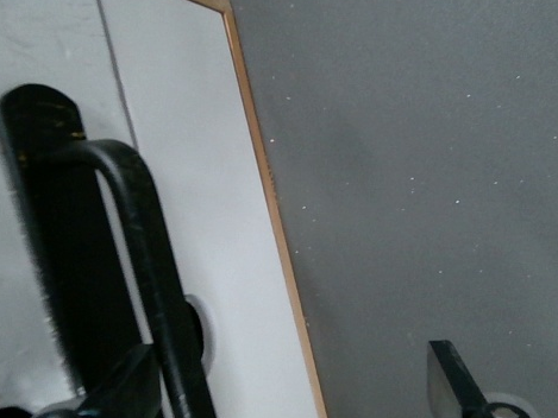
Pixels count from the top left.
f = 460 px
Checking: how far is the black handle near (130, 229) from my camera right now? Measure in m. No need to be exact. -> 0.14m
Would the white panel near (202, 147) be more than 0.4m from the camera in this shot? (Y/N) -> N
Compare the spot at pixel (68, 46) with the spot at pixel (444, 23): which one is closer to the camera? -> The spot at pixel (68, 46)
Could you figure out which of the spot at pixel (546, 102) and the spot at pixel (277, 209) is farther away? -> The spot at pixel (277, 209)
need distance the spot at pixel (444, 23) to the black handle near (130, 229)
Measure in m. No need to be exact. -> 0.20m
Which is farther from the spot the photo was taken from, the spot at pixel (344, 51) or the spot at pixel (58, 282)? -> The spot at pixel (344, 51)
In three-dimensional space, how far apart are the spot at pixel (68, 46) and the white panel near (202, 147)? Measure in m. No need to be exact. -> 0.08m
